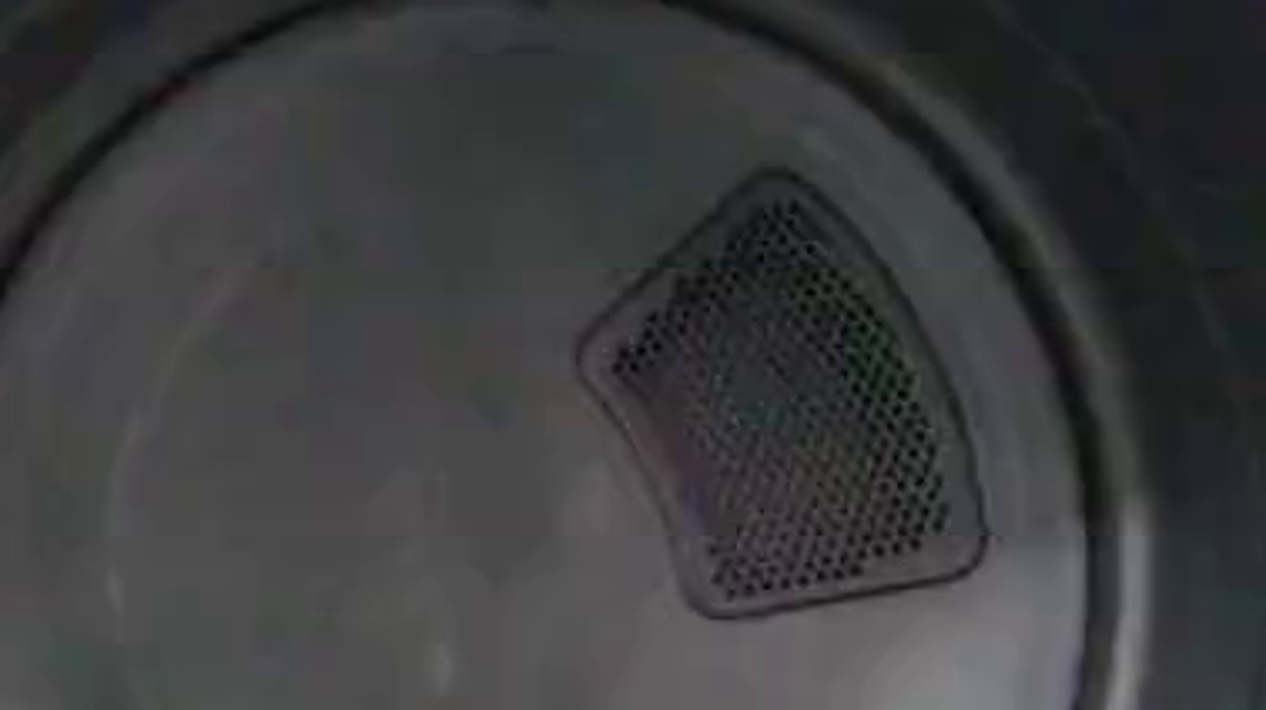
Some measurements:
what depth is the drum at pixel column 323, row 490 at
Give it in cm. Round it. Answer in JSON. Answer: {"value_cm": 54}
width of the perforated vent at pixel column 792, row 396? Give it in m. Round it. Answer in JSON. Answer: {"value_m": 0.15}
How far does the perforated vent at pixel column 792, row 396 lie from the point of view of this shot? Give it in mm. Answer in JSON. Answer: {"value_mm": 533}
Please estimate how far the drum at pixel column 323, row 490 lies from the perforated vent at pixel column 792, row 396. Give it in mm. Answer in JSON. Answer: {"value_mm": 233}
